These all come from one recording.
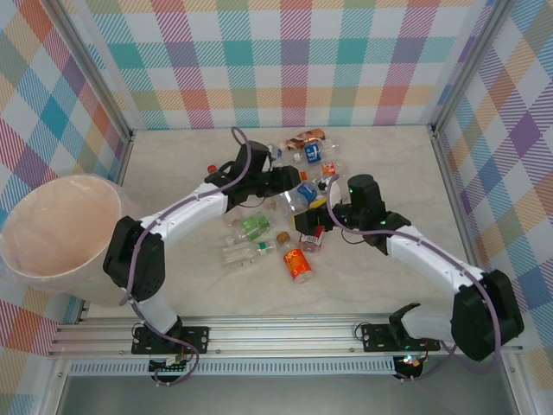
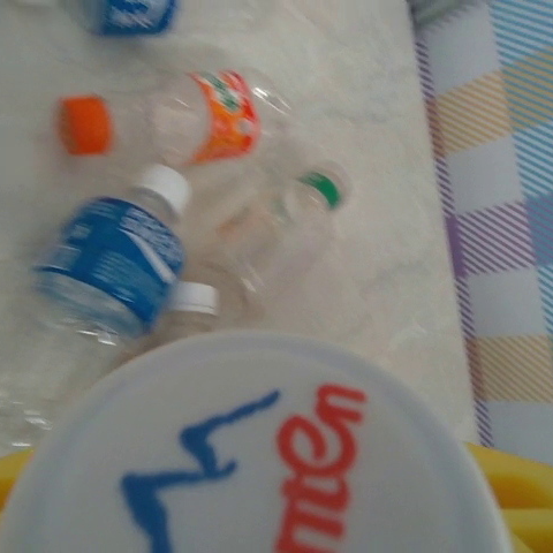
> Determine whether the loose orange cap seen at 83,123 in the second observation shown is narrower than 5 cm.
Yes
